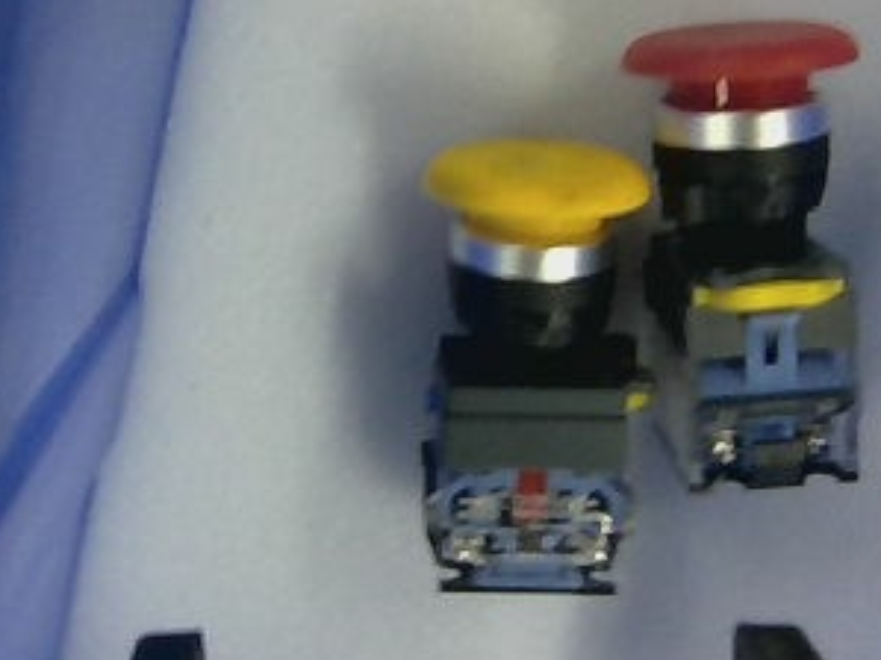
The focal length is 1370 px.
[request] wondering how long the yellow button at pixel (x=520, y=190) is
Give it in centimetres.
[reply] around 3.7 centimeters
[request] Please report the distance between the lens and the yellow button at pixel (x=520, y=190). Give it in centimetres.
[reply] around 23.0 centimeters
